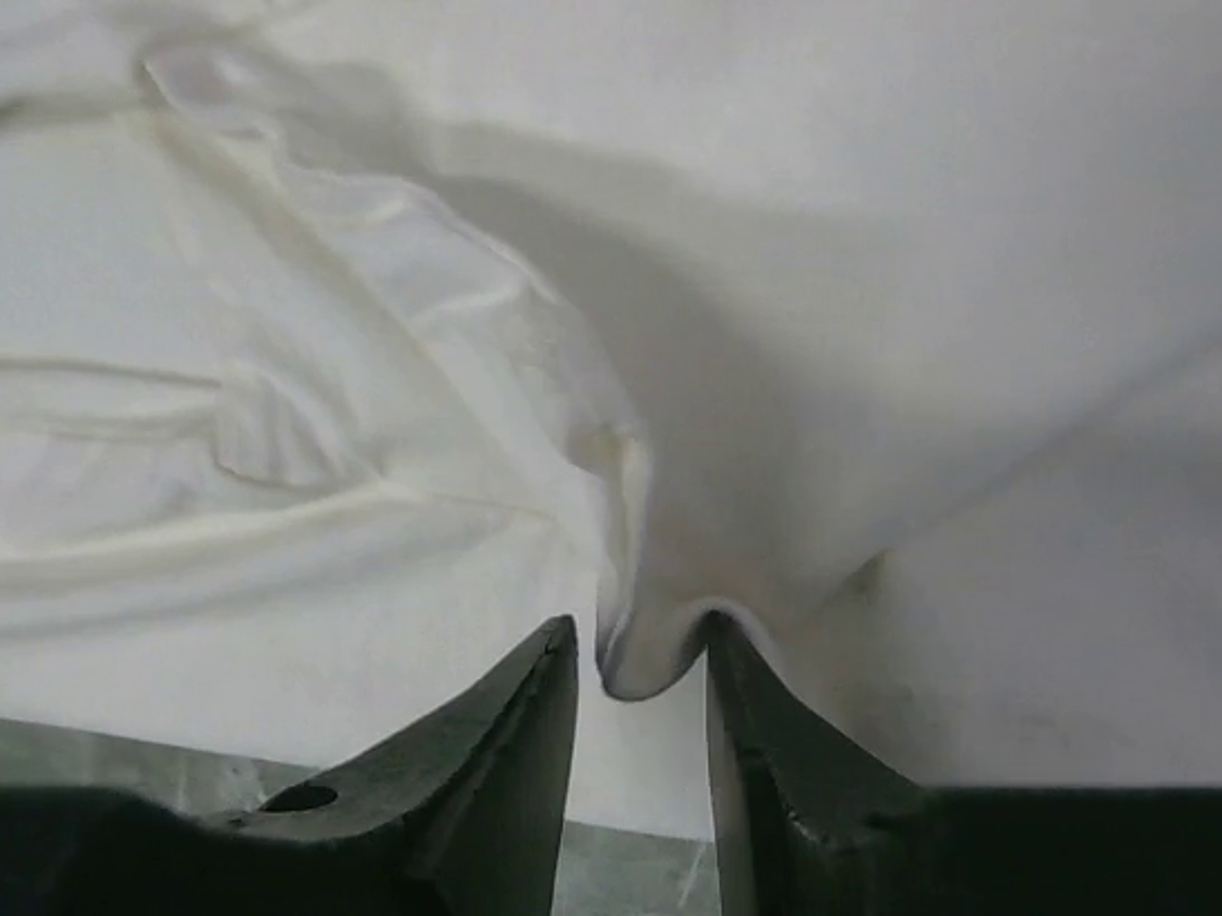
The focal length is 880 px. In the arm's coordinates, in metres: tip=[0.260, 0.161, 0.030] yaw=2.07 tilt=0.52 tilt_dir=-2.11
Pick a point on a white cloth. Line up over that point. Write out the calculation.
White cloth: at (972, 300)
Going straight down, the gripper lands at: (639, 640)
Gap right in the image: about 0.047 m
Gap up in the image: about 0.057 m
Image right, in the arm's axes = (cos(yaw), sin(yaw)) = (cos(2.07), sin(2.07)) = (-0.479, 0.878)
Image up, in the arm's axes = (-sin(yaw), cos(yaw)) = (-0.878, -0.479)
Move = gap right * image right + gap up * image up = 0.047 * (-0.479, 0.878) + 0.057 * (-0.878, -0.479) = (-0.073, 0.014) m
Target = tip + move = (0.260, 0.161) + (-0.073, 0.014) = (0.187, 0.175) m
Length of the move = sqrt((-0.073)^2 + 0.014^2) = 0.074 m
Lined up before the move (within 0.02 m)? 0.074 >= 0.02, so no
